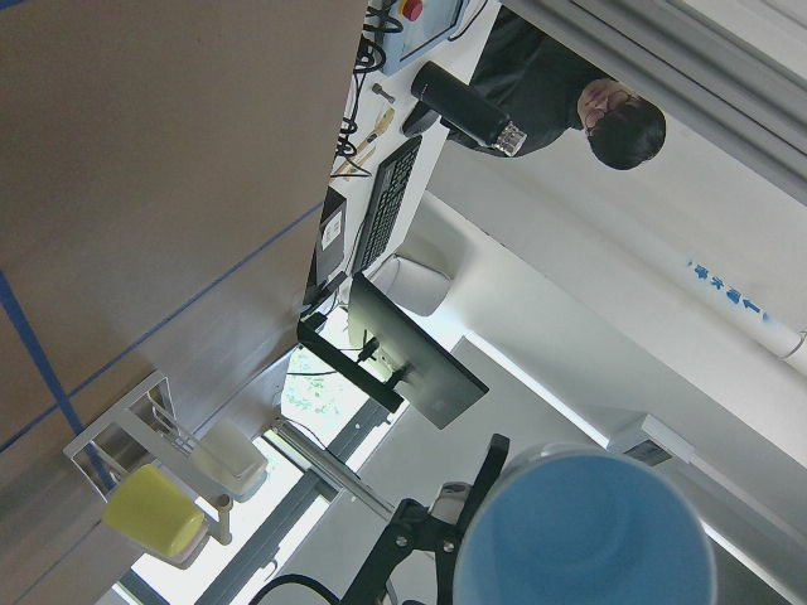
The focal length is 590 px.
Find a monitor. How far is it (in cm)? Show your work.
Position in the image: (410, 359)
Edges: (348, 306), (464, 410)
Apparent span = sqrt((464 - 348)**2 + (410 - 306)**2) = 156 px
True span ~ 31.5 cm
Distance from the camera = focal length * true span / apparent span = 590 * 31.5 / 156 = 119.1 cm
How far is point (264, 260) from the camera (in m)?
0.759
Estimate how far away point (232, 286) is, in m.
0.729
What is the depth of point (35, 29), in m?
0.309
